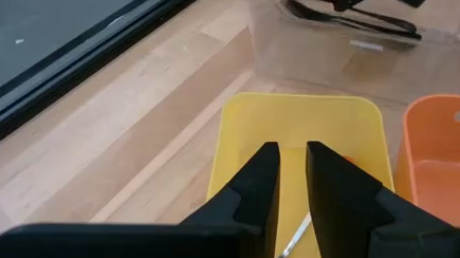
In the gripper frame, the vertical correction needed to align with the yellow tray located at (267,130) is 3 in down.
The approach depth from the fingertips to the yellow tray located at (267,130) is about 7 in.
